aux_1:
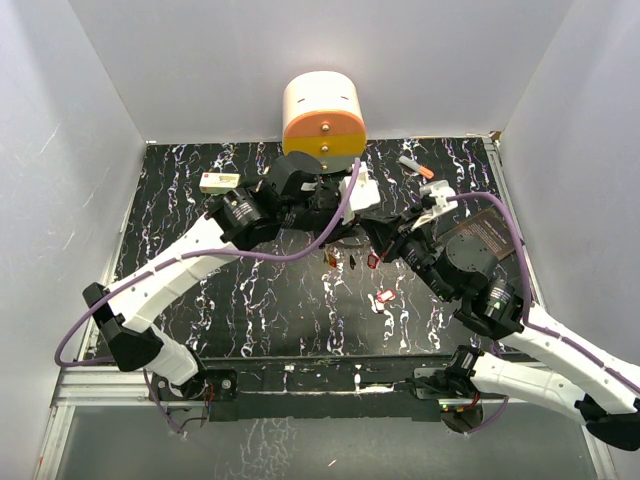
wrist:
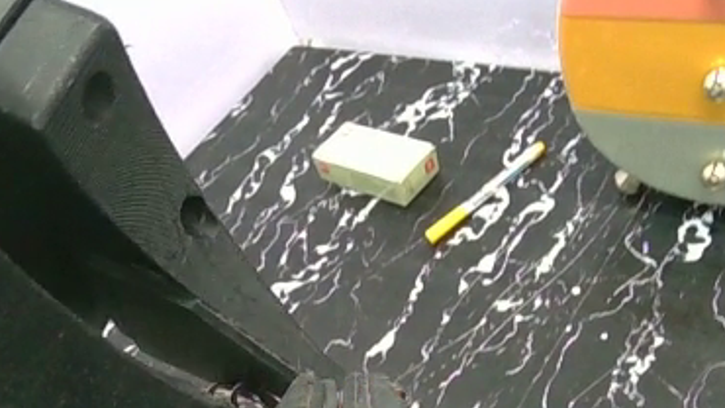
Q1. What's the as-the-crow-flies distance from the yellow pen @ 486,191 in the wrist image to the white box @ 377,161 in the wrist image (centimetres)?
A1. 10.6 cm

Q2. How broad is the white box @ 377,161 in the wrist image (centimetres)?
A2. 6.2 cm

